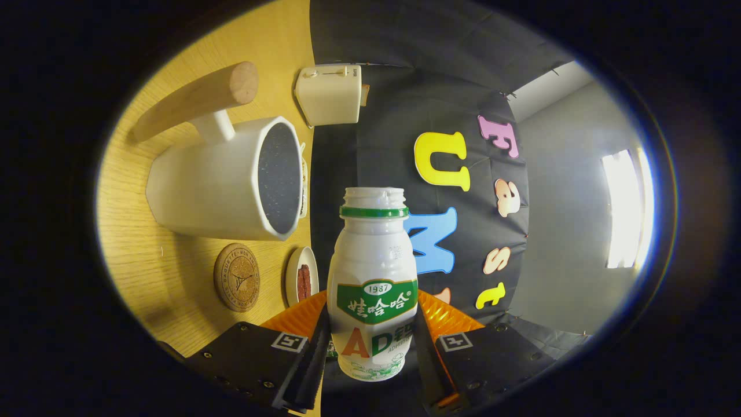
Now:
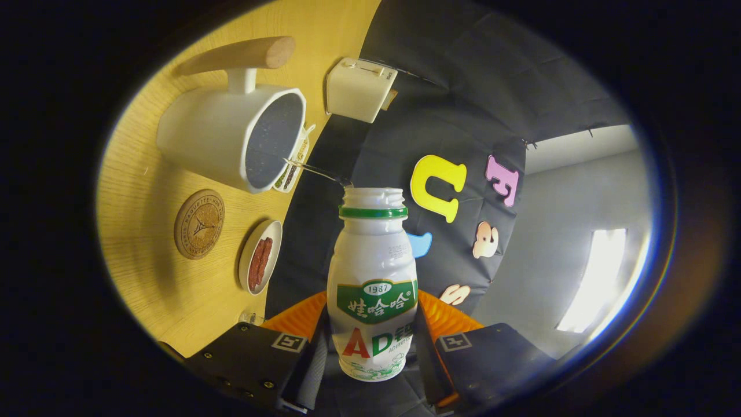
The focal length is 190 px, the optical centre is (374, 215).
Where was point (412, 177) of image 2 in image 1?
[415, 159]
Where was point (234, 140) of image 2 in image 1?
[242, 193]
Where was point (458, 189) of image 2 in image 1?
[462, 156]
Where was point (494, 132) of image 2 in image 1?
[472, 93]
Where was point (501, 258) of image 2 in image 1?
[527, 209]
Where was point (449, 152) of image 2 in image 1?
[440, 125]
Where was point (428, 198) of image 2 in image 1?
[438, 174]
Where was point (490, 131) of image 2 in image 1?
[468, 93]
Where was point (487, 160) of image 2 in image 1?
[478, 120]
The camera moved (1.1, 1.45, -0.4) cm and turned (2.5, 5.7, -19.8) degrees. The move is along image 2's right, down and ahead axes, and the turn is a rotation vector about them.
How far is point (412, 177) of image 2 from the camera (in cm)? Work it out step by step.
Same point in image 1: (415, 159)
Lens distortion: too large to triangulate
Estimated depth ~ 79.3 cm
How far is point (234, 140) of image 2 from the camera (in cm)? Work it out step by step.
Same point in image 1: (242, 193)
Lens distortion: too large to triangulate
Estimated depth ~ 6.3 cm
